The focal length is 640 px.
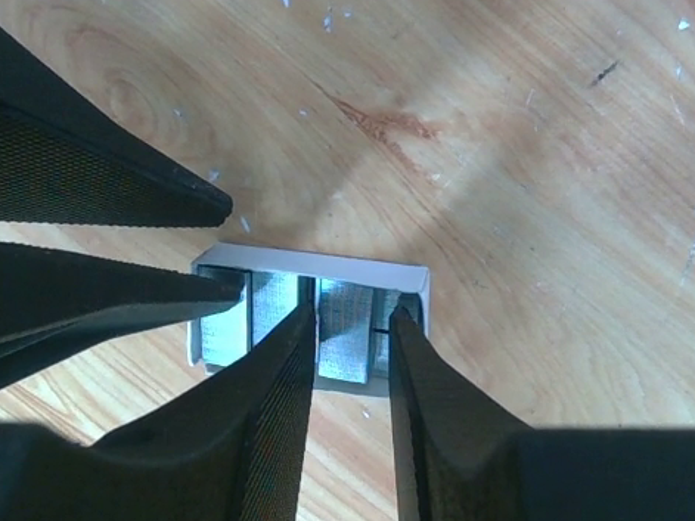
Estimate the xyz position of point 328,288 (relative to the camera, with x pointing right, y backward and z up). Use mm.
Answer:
(-4, -150, -6)

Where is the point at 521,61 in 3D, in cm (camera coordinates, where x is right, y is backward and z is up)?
(3.7, -13.1, 4.2)

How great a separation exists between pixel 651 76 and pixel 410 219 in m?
0.060

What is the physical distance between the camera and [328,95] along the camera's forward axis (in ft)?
0.467

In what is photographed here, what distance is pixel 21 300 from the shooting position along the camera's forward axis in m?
0.090

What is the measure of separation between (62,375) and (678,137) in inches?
6.92

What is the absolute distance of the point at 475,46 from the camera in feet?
0.431

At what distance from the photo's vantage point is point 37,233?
172 millimetres

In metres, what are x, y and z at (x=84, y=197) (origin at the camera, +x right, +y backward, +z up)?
(-0.051, -0.124, 0.012)

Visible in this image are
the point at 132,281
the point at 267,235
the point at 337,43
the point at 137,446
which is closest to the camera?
the point at 137,446

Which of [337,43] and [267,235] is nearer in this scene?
[337,43]

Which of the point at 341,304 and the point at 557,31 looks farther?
the point at 341,304

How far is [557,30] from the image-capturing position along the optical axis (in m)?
0.127

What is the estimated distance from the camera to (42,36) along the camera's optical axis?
152 mm

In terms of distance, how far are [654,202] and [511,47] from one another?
0.152ft

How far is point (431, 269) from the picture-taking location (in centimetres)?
15.3

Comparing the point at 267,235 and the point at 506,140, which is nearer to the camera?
the point at 506,140

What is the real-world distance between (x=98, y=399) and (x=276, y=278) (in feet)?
0.260

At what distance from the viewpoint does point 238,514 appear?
0.233ft

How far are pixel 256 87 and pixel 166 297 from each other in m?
0.054

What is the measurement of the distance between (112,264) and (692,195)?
11.8 centimetres

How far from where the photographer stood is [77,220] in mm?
134

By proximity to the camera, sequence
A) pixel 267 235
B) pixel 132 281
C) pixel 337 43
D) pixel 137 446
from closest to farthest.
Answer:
pixel 137 446, pixel 132 281, pixel 337 43, pixel 267 235
